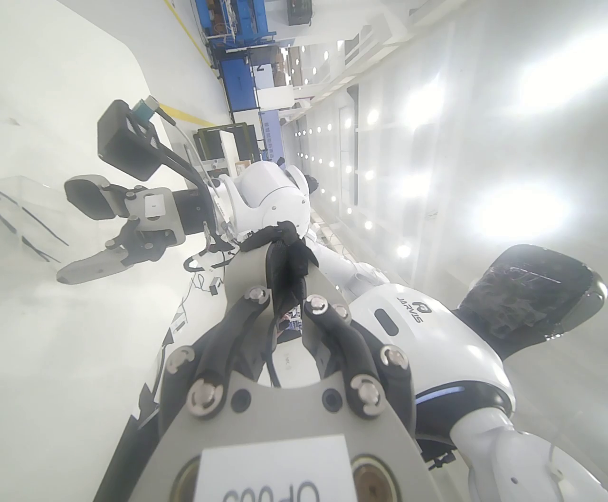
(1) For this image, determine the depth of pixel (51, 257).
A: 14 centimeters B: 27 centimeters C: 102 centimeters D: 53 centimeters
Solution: B: 27 centimeters
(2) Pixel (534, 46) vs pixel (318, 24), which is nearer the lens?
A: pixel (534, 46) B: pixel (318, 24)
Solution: A: pixel (534, 46)
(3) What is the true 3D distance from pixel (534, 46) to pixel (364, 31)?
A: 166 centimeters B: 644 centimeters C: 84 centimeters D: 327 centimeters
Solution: D: 327 centimeters
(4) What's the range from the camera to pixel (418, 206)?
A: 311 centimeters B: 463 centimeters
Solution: B: 463 centimeters
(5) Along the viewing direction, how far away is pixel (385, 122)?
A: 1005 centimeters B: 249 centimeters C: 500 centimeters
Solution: C: 500 centimeters
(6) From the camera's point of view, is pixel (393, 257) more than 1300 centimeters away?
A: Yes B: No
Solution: B: No
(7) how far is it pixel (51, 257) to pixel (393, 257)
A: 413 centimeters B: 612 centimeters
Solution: B: 612 centimeters
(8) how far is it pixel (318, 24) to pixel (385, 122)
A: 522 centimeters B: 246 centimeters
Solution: B: 246 centimeters
